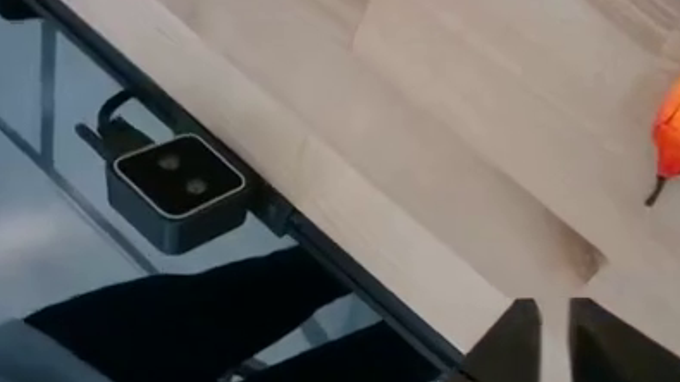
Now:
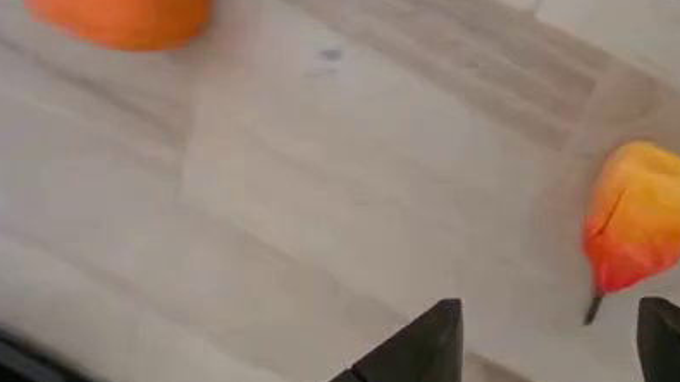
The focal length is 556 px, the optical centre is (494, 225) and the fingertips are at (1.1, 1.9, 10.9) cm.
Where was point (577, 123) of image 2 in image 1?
[673, 31]
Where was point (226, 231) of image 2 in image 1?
[381, 82]
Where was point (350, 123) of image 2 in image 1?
[491, 6]
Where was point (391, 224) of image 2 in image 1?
[507, 95]
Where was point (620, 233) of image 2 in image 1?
out of view
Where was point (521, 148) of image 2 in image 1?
[622, 47]
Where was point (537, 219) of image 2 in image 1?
[623, 109]
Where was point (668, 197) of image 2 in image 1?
out of view
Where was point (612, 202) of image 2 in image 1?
out of view
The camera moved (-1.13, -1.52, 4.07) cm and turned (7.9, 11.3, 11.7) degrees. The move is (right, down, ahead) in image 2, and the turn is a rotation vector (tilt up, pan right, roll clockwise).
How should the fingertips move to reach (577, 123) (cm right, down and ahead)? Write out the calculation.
Match in image 1: (673, 31)
Lens distortion: small
Without the rotation = (673, 31) rotated by (-7.9, -11.3, -11.7) degrees = (522, 100)
Parallax in x = 522 - 577 = -55 px
Pixels from centre = 522 - 494 = 28 px
Depth = (focal length · move right - pixels from centre · move ahead) / parallax = (556 · (-1.13) - 28 · 4.07) / (-55) = (-628.28 - 113.96) / (-55) = -742.24 / (-55) = 13.5 cm
Right of the camera = (x - centre x) · depth / focal length = (577 - 494) · 13.5 / 556 = 2.0 cm
Down from the camera = (y - centre y) · depth / focal length = (123 - 225) · 13.5 / 556 = -2.5 cm
From the fingertips = (right, down, depth) - fingertips = (2.0, -2.5, 13.5) - (1.1, 1.9, 10.9) = (0.9, -4.4, 2.6) cm
Between the fingers? no
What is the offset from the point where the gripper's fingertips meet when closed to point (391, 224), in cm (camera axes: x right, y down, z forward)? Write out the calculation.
Match in image 1: (507, 95)
Lens distortion: small
Without the rotation = (507, 95) rotated by (-7.9, -11.3, -11.7) degrees = (379, 183)
Parallax in y = 183 - 224 = -41 px
Pixels from centre = 183 - 225 = -42 px
Depth = (focal length · move down - pixels from centre · move ahead) / parallax = (556 · (-1.52) - (-42) · 4.07) / (-41) = (-845.12 - (-170.94)) / (-41) = -674.18 / (-41) = 16.4 cm
Right of the camera = (x - centre x) · depth / focal length = (391 - 494) · 16.4 / 556 = -3.0 cm
Down from the camera = (y - centre y) · depth / focal length = (224 - 225) · 16.4 / 556 = 0.0 cm
From the fingertips = (right, down, depth) - fingertips = (-3.0, 0.0, 16.4) - (1.1, 1.9, 10.9) = (-4.1, -1.9, 5.5) cm
Between the fingers? no
